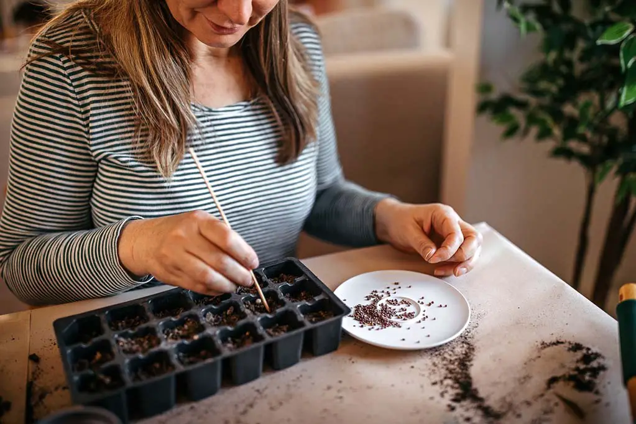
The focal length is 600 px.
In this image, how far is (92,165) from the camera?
0.98 meters

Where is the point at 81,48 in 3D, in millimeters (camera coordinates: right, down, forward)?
(-381, -264, 965)

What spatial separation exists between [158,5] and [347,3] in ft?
8.12

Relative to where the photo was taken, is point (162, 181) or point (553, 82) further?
point (553, 82)

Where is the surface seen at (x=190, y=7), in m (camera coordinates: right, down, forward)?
(-0.18, -0.29, 0.86)

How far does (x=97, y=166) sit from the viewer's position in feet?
3.24

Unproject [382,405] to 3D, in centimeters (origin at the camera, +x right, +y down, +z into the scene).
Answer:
(8, 23, 72)

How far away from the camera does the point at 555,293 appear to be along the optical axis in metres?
0.93

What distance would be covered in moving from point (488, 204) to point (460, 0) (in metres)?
0.60

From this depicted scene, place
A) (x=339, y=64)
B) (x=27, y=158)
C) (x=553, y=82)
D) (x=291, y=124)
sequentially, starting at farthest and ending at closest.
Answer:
(x=339, y=64) → (x=553, y=82) → (x=291, y=124) → (x=27, y=158)

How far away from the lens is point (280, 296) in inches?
32.6

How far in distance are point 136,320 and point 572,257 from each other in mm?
1614

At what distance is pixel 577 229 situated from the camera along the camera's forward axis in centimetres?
192

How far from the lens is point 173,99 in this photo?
985 mm

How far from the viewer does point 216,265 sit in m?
0.78

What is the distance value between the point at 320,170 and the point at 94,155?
475mm

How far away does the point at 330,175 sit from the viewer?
128 centimetres

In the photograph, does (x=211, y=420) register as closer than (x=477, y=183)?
Yes

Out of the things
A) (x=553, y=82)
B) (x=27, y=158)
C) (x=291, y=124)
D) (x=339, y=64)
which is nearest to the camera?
(x=27, y=158)

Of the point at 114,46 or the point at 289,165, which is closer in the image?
the point at 114,46

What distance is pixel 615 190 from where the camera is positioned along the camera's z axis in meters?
1.76

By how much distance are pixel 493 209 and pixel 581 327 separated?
1013 millimetres

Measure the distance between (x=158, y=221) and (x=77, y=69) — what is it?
0.30 m
